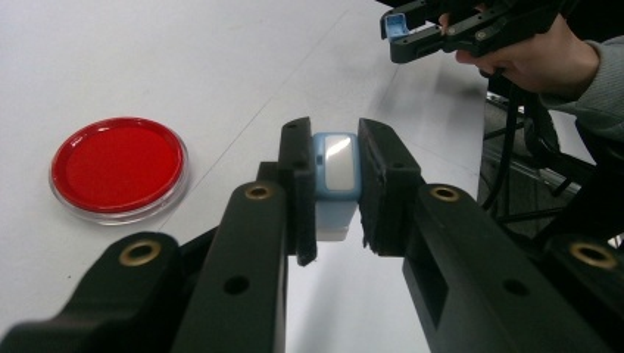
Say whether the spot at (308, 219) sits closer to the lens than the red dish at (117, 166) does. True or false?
True
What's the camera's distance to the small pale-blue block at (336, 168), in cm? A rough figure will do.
Somewhere near 10 cm.
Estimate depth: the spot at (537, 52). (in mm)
268 mm from the camera.
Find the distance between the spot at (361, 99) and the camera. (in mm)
Maybe 315 mm.
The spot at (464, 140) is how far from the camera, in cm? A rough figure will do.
It's roughly 31 cm from the lens.
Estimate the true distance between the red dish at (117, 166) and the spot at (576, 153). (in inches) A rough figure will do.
About 38 in apart.
